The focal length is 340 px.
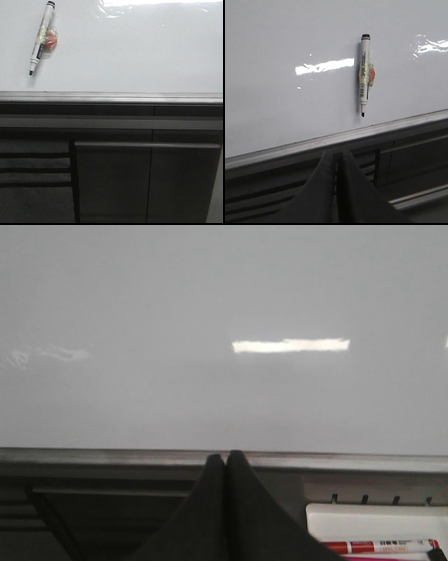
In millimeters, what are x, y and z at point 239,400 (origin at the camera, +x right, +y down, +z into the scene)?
(14, 16, 374)

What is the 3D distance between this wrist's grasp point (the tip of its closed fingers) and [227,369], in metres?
0.256

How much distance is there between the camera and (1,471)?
1.480 feet

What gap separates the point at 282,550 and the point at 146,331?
1.114ft

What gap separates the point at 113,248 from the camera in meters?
0.349

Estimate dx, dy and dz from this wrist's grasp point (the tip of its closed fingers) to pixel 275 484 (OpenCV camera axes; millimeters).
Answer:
(64, 100, 343)

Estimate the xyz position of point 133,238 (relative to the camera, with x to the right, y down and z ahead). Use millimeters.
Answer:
(-93, -147, 343)

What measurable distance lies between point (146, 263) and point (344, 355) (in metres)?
0.221

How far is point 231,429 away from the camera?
1.256ft

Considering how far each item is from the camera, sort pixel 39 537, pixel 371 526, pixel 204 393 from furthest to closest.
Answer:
pixel 39 537 → pixel 371 526 → pixel 204 393

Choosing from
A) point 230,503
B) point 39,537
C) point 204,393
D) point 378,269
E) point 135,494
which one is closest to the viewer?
point 230,503

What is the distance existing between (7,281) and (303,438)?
1.205 ft

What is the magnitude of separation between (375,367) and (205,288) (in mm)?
188

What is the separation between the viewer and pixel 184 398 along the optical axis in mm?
384

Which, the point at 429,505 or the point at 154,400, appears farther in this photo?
the point at 429,505

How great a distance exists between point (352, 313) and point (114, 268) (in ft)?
0.799

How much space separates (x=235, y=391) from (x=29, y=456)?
261mm

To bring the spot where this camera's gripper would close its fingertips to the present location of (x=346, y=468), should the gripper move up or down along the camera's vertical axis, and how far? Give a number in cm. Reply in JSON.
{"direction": "down", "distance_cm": 5.7}

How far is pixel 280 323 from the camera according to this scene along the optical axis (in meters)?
0.345

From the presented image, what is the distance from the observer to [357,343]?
13.28 inches

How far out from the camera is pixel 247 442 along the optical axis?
383 mm

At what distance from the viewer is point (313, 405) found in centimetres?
36.3

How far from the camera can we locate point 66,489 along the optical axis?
20.11 inches

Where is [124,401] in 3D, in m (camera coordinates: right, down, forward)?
(-0.118, 0.018, 0.395)

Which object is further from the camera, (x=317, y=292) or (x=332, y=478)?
(x=332, y=478)

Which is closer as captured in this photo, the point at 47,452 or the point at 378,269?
the point at 378,269

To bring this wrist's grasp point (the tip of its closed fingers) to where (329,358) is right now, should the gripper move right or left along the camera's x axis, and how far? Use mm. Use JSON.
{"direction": "right", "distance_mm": 103}
